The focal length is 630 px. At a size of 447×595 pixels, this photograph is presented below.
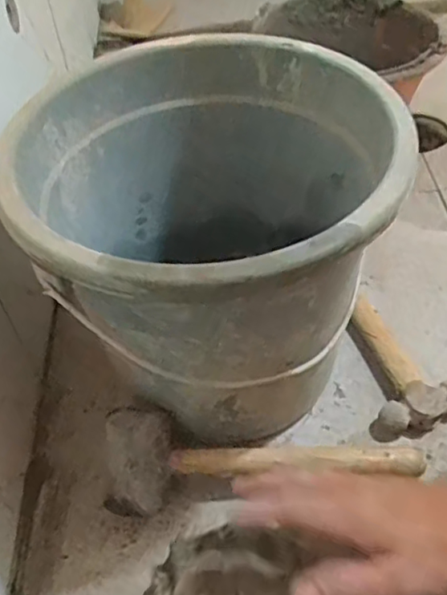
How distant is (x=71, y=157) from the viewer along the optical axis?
567 mm

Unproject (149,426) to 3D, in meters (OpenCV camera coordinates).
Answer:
(-0.065, 0.113, 0.550)

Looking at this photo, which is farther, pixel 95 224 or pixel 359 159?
pixel 95 224

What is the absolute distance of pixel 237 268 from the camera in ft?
1.235

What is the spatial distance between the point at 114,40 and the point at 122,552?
1.070 m

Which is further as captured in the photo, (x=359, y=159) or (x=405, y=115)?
(x=359, y=159)

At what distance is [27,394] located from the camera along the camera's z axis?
0.618m

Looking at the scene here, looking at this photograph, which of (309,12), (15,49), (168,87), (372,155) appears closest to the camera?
(372,155)

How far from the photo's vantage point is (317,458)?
558mm

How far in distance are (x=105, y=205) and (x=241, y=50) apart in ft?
0.655

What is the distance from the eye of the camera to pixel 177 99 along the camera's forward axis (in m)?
0.612

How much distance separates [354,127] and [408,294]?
254 millimetres

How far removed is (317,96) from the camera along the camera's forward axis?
55.8cm

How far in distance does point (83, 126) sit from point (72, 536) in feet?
1.220

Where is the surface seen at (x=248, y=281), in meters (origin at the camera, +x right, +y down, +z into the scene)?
(0.015, -0.010, 0.378)

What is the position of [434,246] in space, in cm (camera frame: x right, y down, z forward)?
(26.1, -6.3, 77.1)

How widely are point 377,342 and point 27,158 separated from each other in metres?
0.393

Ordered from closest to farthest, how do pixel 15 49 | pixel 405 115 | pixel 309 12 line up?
pixel 405 115 → pixel 15 49 → pixel 309 12

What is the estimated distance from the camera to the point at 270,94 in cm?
59.2

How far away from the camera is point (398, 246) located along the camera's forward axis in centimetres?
77.0

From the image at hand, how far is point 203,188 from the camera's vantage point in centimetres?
66.3

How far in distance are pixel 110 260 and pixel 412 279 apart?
457 millimetres

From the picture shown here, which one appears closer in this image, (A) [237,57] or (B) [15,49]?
(A) [237,57]
